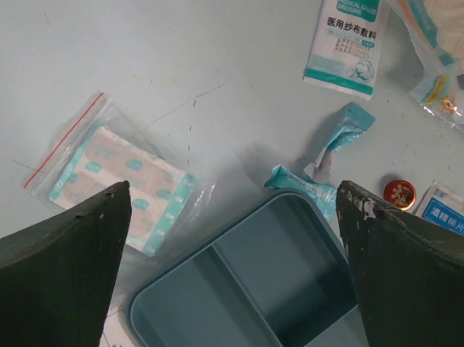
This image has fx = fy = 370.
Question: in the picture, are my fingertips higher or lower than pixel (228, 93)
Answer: lower

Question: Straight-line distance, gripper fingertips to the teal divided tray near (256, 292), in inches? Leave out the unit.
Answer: 6.7

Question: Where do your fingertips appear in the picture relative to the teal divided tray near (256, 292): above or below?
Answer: above

